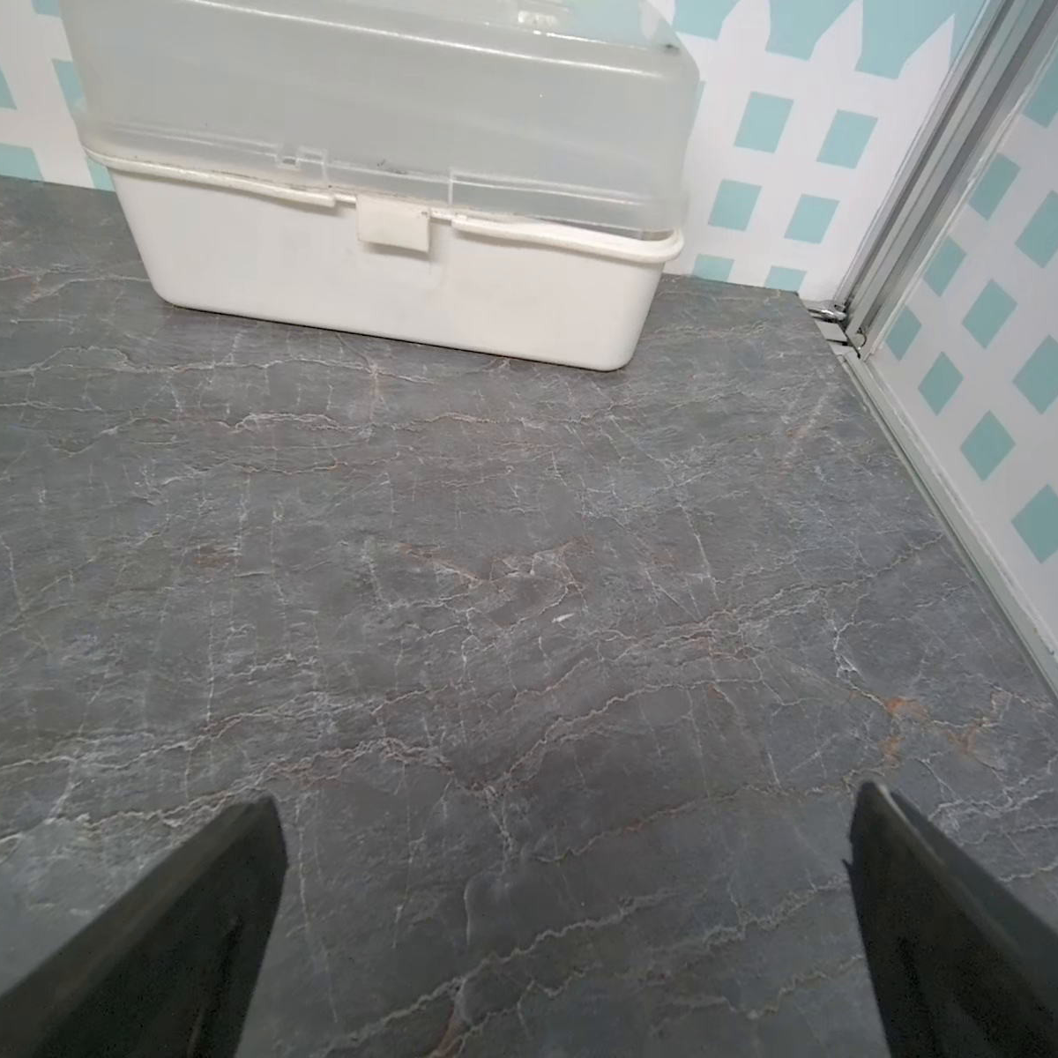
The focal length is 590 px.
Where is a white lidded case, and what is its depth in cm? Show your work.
Position in the image: (379, 183)
Edge pixels: (115, 185), (684, 185)
Size in the image = 684 - 115 = 569 px
Real size ~ 24.9 cm
Depth = focal length * real size / size in the image = 590 * 24.9 / 569 = 25.8 cm
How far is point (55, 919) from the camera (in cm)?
14.3
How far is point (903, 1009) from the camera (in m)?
0.08
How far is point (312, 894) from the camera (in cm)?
15.6
